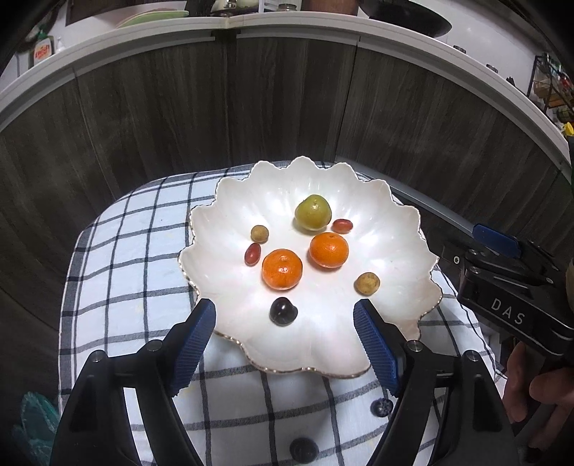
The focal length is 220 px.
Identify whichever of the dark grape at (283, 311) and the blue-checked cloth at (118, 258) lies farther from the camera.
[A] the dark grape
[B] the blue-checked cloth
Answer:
B
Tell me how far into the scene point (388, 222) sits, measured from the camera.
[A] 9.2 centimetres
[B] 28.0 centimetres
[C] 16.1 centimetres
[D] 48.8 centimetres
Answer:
B
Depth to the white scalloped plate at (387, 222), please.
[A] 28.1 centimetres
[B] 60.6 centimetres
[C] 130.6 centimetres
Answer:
A
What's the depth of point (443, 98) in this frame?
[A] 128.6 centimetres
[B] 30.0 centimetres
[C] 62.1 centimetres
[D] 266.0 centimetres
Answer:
B
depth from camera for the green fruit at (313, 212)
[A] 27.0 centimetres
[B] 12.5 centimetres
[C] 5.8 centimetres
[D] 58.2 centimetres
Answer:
A
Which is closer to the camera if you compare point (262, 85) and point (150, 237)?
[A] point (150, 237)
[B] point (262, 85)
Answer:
A
